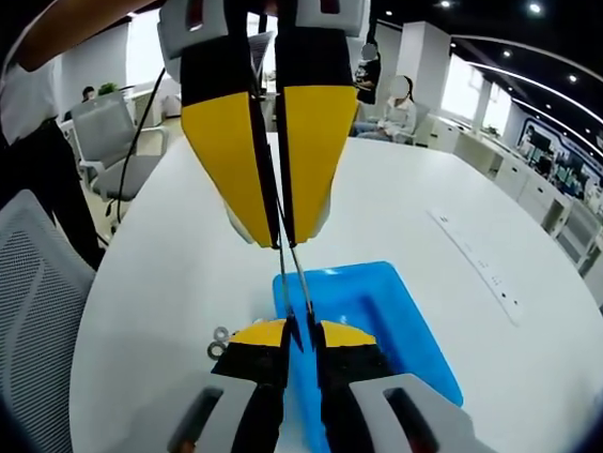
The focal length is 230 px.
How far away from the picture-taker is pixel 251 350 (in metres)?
0.076

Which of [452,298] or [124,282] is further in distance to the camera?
[452,298]

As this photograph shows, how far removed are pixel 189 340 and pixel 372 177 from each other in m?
0.482

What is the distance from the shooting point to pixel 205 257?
265 mm

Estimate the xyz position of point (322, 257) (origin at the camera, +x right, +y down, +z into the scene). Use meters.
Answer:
(0.027, 0.040, 0.289)

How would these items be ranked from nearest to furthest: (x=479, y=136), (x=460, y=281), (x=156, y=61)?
(x=460, y=281) < (x=479, y=136) < (x=156, y=61)

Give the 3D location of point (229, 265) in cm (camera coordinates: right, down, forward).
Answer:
(-8.7, 4.7, 26.1)

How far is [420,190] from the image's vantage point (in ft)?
1.607

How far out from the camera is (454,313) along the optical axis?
22.7 cm

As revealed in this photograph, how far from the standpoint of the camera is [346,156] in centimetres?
59.2

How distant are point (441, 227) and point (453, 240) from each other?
0.127 ft

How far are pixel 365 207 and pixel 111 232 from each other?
156.4 cm

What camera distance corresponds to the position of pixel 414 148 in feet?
2.648

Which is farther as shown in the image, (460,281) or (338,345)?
(460,281)

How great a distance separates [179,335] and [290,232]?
19.1cm

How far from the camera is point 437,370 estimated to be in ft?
0.438

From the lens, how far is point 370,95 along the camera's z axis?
197.8cm

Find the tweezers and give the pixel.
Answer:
(304, 284)
